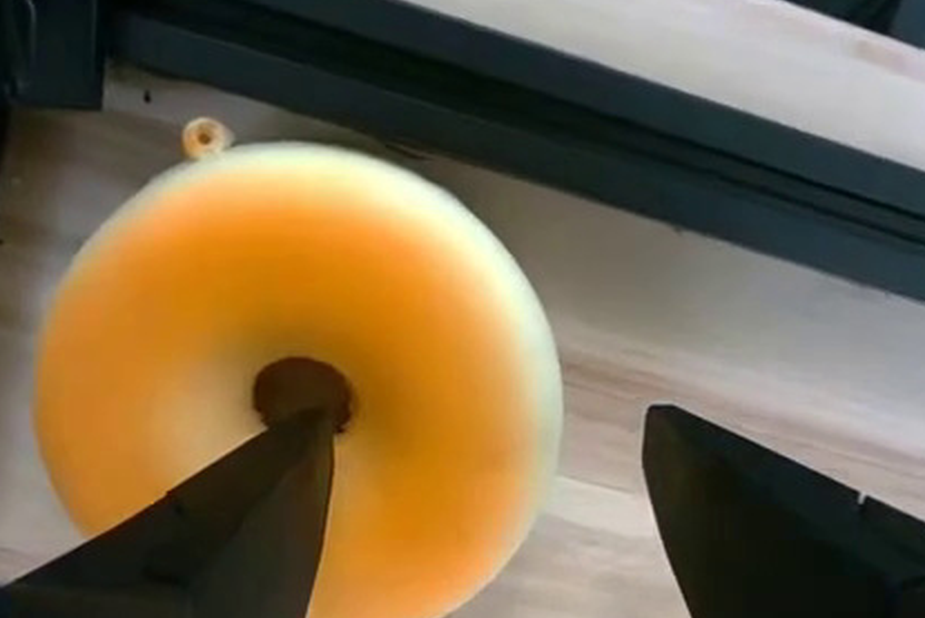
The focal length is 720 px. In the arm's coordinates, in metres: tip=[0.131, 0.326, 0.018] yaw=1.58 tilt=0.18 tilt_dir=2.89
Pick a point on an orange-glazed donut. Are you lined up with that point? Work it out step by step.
Orange-glazed donut: pixel (290, 250)
Where the gripper would land: (494, 431)
Gap right in the image: about -0.029 m
Gap up in the image: about 0.028 m
Image right, in the arm's axes = (cos(yaw), sin(yaw)) = (cos(1.58), sin(1.58)) = (-0.009, 1.000)
Image up, in the arm's axes = (-sin(yaw), cos(yaw)) = (-1.000, -0.009)
Move = gap right * image right + gap up * image up = -0.029 * (-0.009, 1.000) + 0.028 * (-1.000, -0.009) = (-0.028, -0.029) m
Target = tip + move = (0.131, 0.326) + (-0.028, -0.029) = (0.103, 0.297) m
Length of the move = sqrt((-0.028)^2 + (-0.029)^2) = 0.040 m
Lined up (within 0.02 m)? 0.040 >= 0.02, so no
